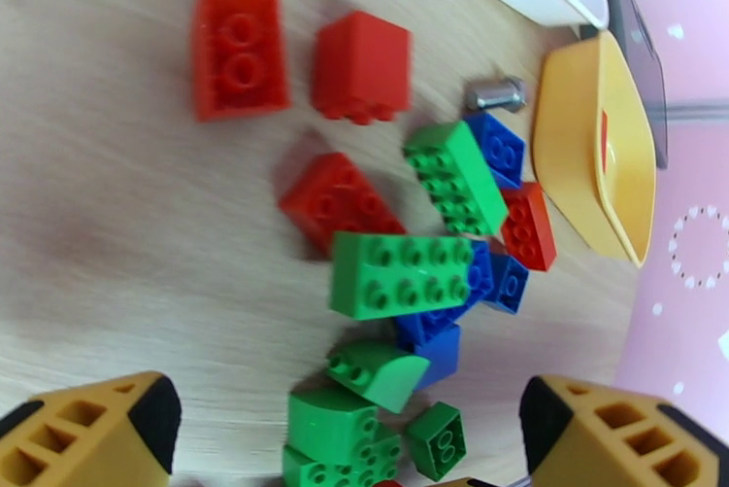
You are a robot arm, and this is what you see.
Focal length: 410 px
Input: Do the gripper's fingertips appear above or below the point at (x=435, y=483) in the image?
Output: above
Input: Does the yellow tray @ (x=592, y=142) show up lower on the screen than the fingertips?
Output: no
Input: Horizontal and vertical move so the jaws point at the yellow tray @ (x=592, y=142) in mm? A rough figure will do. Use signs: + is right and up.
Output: [167, 11]
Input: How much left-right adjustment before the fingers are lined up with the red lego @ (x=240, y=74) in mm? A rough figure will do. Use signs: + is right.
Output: -41
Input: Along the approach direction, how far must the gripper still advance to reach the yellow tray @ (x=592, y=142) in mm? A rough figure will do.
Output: 173
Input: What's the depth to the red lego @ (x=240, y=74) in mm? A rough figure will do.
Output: 142
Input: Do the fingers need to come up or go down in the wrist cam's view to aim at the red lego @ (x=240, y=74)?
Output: up
